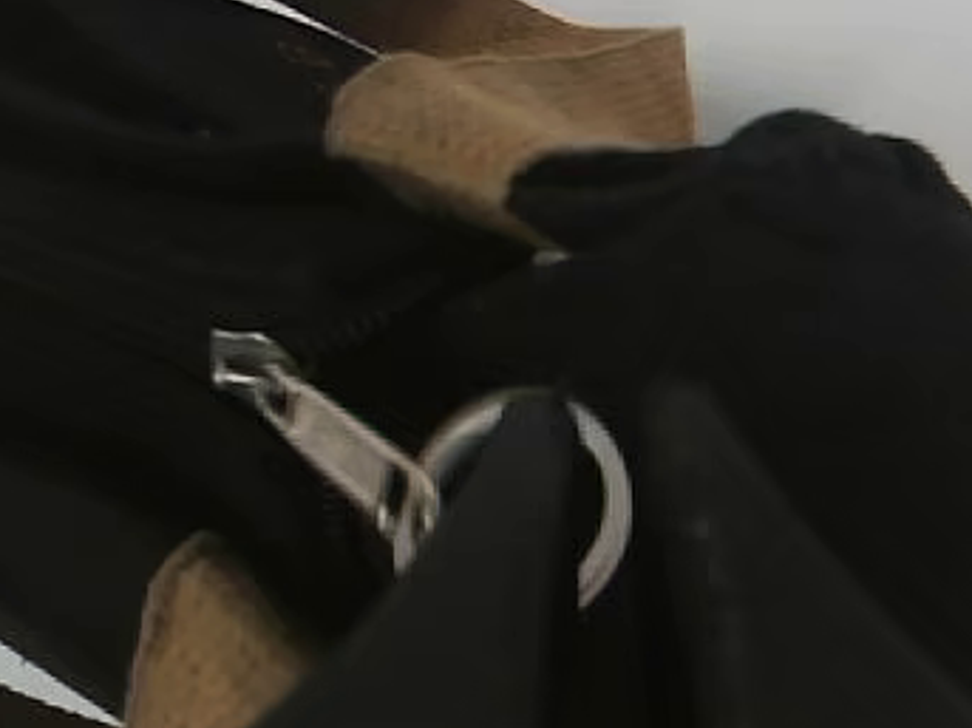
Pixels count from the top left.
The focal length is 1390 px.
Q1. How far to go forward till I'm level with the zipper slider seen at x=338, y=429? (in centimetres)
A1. Approx. 3 centimetres

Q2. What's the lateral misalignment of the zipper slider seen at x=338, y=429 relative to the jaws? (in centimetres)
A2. 3 centimetres left

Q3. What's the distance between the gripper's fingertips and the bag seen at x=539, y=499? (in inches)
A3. Approx. 1 inch

